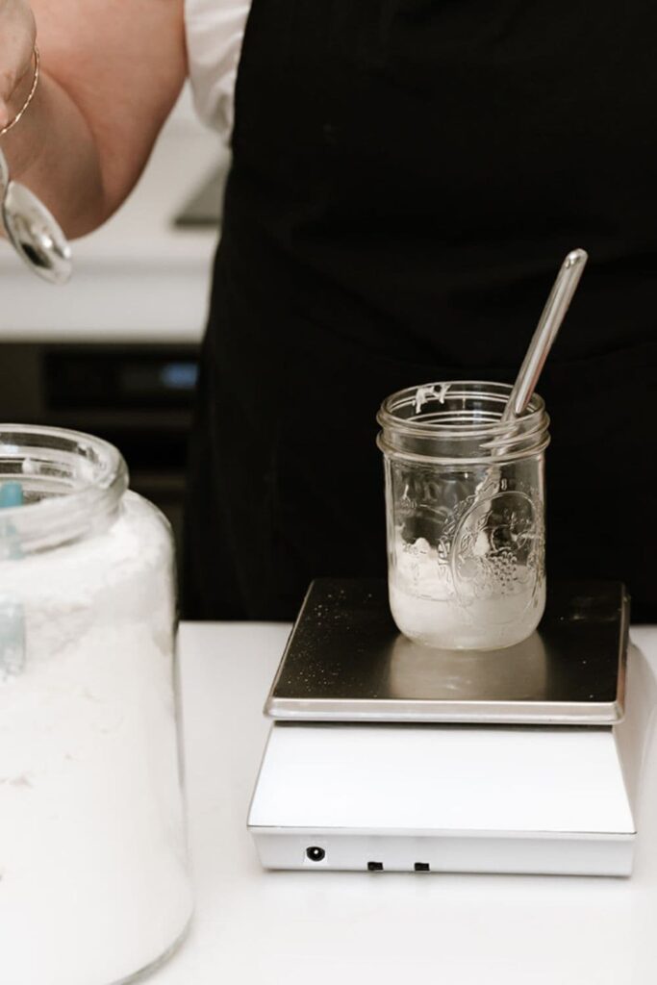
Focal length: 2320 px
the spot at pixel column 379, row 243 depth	1425mm
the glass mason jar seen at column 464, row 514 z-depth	1119mm
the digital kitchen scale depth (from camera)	1084mm
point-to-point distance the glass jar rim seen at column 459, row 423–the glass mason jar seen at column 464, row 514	76mm
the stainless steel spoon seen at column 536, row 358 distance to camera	1110mm
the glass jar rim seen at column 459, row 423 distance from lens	1180mm
